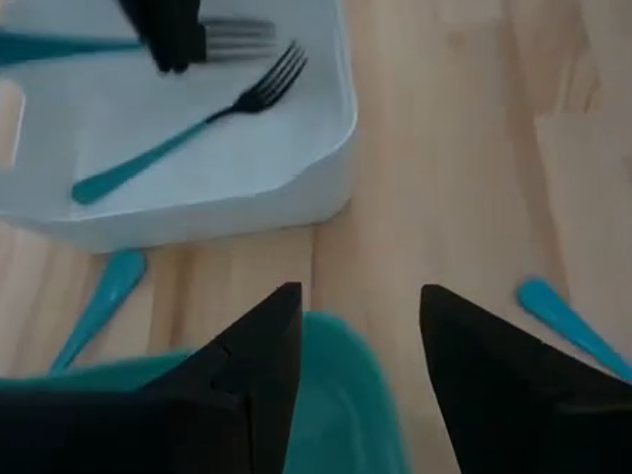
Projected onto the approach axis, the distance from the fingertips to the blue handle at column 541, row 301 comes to 0.118 metres.
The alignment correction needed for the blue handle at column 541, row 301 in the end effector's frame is 0.102 metres right and 0.063 metres down.
